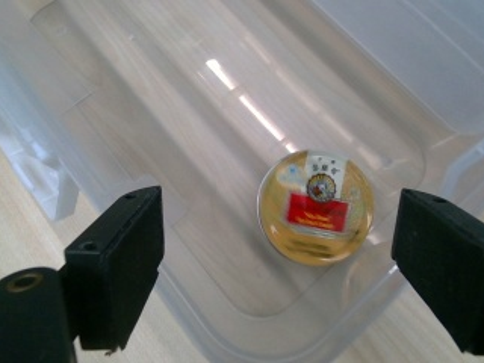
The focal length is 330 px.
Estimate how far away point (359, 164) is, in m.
0.24
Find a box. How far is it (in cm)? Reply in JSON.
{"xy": [167, 94], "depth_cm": 25.3}
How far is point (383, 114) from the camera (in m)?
0.25
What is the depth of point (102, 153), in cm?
24.1
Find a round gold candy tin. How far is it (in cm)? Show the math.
Location: (316, 195)
Edge pixels: (259, 208), (372, 208)
Apparent size = 372 - 259 = 113 px
Physical size ~ 6.5 cm
Depth = focal length * physical size / apparent size = 330 * 6.5 / 113 = 19.0 cm
